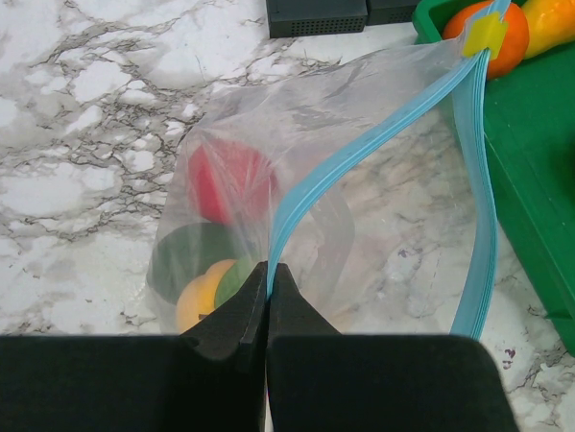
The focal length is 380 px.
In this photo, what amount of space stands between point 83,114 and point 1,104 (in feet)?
0.271

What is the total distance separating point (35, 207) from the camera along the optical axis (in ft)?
1.169

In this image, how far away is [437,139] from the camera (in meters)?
0.383

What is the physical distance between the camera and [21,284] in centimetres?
34.3

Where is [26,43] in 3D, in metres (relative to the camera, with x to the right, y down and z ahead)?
(-0.269, -0.177, 0.388)

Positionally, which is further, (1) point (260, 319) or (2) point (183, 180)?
(2) point (183, 180)

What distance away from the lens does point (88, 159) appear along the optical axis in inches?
14.45

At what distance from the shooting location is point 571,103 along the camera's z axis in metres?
0.393

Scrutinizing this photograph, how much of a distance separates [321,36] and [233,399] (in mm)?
413

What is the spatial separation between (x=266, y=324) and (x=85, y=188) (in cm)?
33.3

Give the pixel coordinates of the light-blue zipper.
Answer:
(306,190)

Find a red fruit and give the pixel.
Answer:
[227, 180]

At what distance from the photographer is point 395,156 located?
37.8 centimetres

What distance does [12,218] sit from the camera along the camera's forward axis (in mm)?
354

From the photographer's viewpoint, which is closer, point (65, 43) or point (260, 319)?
point (260, 319)

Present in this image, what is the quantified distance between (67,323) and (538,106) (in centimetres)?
51.2

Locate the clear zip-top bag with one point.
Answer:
[383,180]

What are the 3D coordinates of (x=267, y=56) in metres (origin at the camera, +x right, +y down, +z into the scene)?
(-0.021, -0.167, 0.394)

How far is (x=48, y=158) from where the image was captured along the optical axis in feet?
1.200
